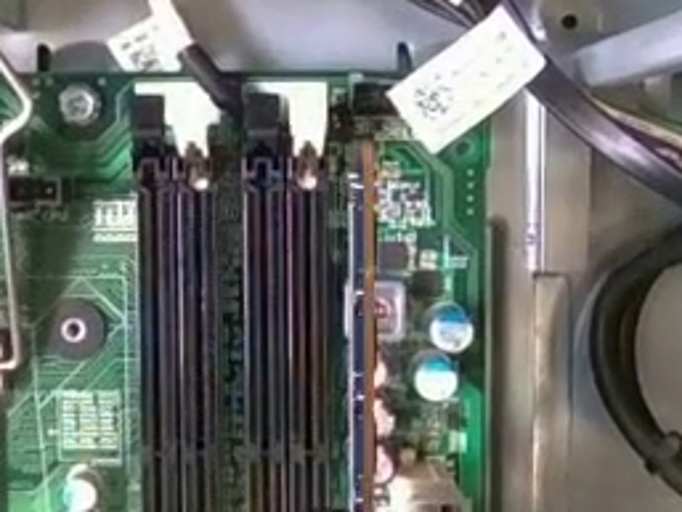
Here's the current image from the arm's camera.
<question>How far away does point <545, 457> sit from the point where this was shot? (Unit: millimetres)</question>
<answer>Around 223 millimetres</answer>
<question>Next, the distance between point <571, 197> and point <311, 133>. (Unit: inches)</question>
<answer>Around 2.3 inches</answer>
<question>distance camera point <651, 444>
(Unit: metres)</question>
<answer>Around 0.207 metres</answer>
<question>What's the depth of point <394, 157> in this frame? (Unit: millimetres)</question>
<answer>Around 205 millimetres</answer>
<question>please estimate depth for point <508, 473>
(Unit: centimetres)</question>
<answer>Around 22.2 centimetres</answer>
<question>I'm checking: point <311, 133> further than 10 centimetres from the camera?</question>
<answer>Yes</answer>
